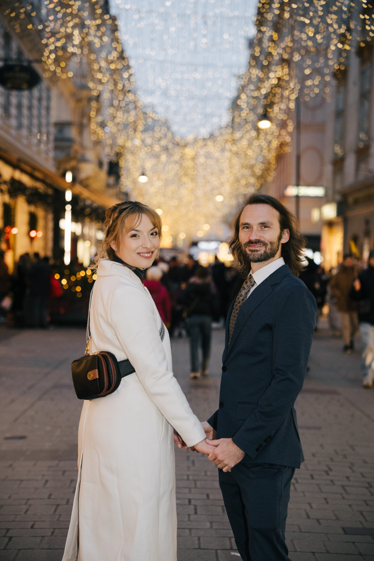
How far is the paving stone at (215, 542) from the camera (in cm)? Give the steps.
Endpoints: (201, 542), (234, 542)
Physical size ≈ 22.8 cm
Apparent size = 234 - 201 = 33 px
Focal length ≈ 560 px
Depth = focal length * physical size / apparent size = 560 * 22.8 / 33 = 386.9 cm
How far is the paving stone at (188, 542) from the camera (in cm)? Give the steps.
Endpoints: (177, 541), (197, 541)
Physical size ≈ 14.0 cm
Apparent size = 197 - 177 = 20 px
Depth = focal length * physical size / apparent size = 560 * 14.0 / 20 = 392.0 cm
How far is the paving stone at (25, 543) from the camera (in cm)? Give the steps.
Endpoints: (4, 540), (43, 540)
Physical size ≈ 25.3 cm
Apparent size = 43 - 4 = 39 px
Depth = focal length * physical size / apparent size = 560 * 25.3 / 39 = 363.3 cm
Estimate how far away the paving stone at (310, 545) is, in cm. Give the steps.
Endpoints: (291, 544), (324, 544)
Physical size ≈ 22.0 cm
Apparent size = 324 - 291 = 33 px
Depth = focal length * physical size / apparent size = 560 * 22.0 / 33 = 373.3 cm
